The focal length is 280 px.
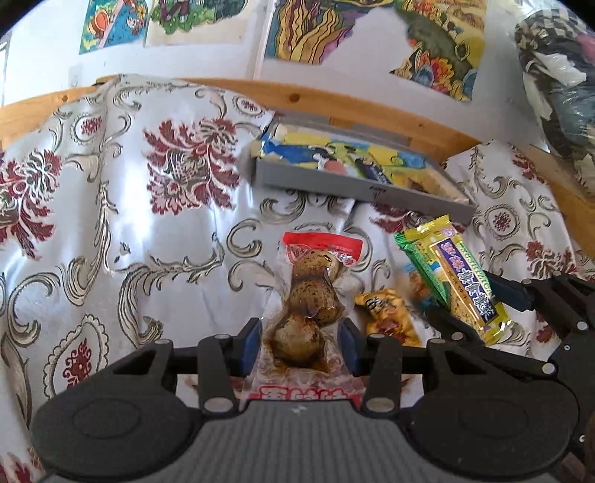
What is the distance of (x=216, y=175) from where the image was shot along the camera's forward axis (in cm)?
33.9

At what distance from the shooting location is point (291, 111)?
0.522 m

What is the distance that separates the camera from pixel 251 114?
0.424 m

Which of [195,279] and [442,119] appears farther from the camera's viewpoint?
[442,119]

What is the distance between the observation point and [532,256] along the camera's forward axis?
12.05 inches

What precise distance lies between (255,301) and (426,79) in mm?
655

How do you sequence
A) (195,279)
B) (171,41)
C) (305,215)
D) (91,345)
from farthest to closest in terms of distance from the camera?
(171,41)
(305,215)
(195,279)
(91,345)

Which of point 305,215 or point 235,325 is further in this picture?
point 305,215

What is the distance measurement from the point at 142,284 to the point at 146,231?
0.211 feet

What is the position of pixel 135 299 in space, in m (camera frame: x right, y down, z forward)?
(-0.135, 0.034, 0.196)

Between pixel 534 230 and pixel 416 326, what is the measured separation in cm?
27.8

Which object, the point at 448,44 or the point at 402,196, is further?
the point at 448,44

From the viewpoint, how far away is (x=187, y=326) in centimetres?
22.0

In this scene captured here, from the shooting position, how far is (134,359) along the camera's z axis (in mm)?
76

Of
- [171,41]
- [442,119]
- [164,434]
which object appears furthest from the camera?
[442,119]

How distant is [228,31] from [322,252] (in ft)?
2.017

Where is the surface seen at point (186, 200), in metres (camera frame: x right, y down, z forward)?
(-0.134, -0.068, 0.302)

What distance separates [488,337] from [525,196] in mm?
380

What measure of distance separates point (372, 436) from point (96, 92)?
581 millimetres

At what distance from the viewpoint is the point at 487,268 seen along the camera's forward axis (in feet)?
1.133

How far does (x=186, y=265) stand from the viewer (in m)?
0.264

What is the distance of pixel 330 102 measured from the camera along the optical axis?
51.2 centimetres

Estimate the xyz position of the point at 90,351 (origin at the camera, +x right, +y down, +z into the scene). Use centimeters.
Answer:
(-15.7, 7.0, 15.3)
